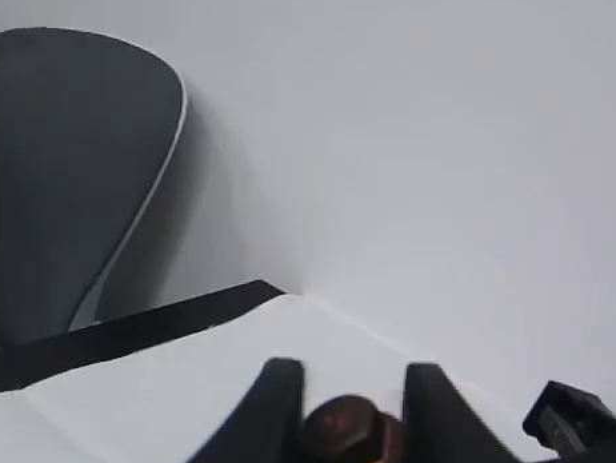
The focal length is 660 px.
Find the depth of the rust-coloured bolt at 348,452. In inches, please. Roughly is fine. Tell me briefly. The camera sees the rust-coloured bolt at 348,452 at a depth of 4 inches.
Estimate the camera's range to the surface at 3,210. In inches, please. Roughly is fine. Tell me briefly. Along the camera's viewing axis, the surface at 3,210 is 40 inches out.
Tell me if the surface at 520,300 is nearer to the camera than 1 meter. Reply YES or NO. YES
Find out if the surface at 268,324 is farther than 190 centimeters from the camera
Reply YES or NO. NO
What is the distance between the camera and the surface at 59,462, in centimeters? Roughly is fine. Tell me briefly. The depth of the surface at 59,462 is 51 centimeters.
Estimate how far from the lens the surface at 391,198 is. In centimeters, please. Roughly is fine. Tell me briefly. From the lens, the surface at 391,198 is about 76 centimeters away.
